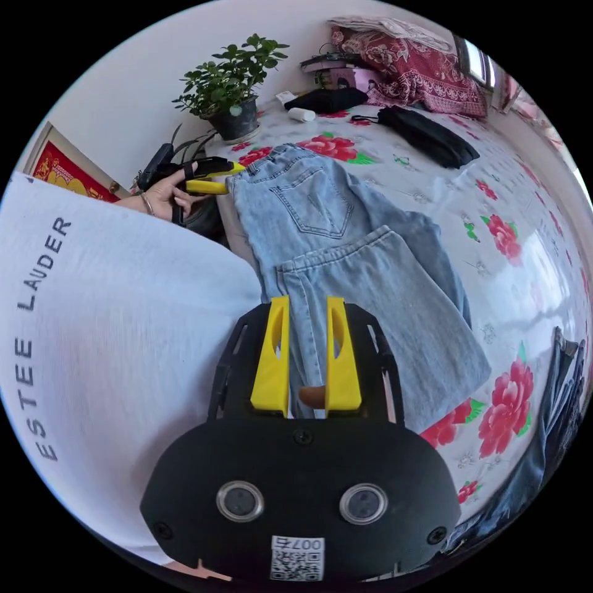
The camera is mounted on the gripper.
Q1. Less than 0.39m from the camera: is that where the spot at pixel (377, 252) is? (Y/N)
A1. Y

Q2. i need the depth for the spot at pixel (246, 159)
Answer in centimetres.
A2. 44.1cm

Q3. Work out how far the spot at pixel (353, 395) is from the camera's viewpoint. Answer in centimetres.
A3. 6.1cm

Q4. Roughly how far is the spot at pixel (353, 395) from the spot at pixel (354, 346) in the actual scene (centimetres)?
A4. 2.5cm

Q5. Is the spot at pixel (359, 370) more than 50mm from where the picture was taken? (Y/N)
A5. Y

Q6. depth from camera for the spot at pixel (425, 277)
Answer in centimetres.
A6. 20.1cm

